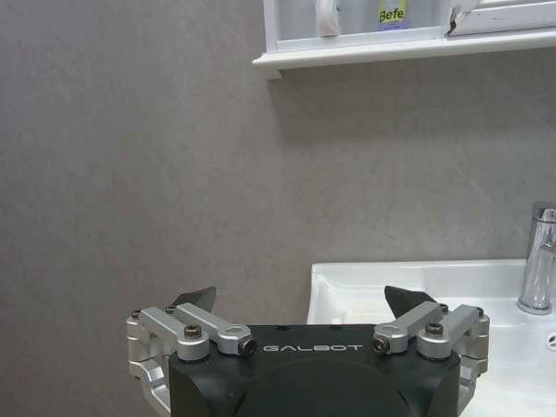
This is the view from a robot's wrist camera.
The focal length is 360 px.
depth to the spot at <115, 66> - 28.3 inches
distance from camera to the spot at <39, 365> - 35.2 inches
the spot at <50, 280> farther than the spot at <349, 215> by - 4.9 inches
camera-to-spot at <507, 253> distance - 27.0 inches
